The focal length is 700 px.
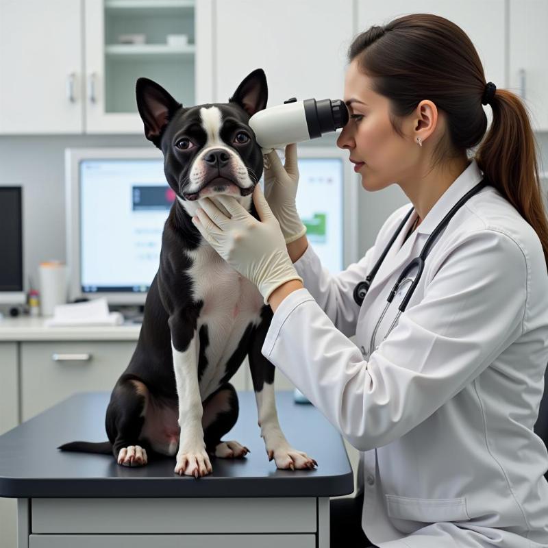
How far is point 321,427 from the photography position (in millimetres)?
1354

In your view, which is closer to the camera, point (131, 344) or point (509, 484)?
point (509, 484)

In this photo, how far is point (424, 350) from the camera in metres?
1.02

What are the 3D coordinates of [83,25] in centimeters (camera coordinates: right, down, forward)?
(-77, -100, 283)

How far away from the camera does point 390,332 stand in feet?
3.83

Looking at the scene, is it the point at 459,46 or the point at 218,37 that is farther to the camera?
the point at 218,37

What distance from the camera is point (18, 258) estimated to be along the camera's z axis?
2.90 m

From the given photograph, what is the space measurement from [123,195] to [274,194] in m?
1.65

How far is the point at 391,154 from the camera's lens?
48.3 inches

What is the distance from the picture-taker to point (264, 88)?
3.78 ft

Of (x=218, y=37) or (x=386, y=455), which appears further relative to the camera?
(x=218, y=37)

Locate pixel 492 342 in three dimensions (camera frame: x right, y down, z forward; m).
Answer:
(0.32, 0.10, 1.03)

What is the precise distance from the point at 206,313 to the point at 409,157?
0.45 m

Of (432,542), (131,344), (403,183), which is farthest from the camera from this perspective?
(131,344)

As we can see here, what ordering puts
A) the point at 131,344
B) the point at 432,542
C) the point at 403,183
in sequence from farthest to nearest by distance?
1. the point at 131,344
2. the point at 403,183
3. the point at 432,542

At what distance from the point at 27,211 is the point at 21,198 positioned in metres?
0.41

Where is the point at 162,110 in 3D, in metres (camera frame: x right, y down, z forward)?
(-0.18, -0.26, 1.12)

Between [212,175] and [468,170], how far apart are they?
477 millimetres

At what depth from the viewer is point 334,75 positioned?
280cm

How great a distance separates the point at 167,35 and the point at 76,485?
2.46 meters

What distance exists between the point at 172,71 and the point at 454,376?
2404 mm

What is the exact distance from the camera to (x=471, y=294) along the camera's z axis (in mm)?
1024

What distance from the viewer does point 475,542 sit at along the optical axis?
1.03m
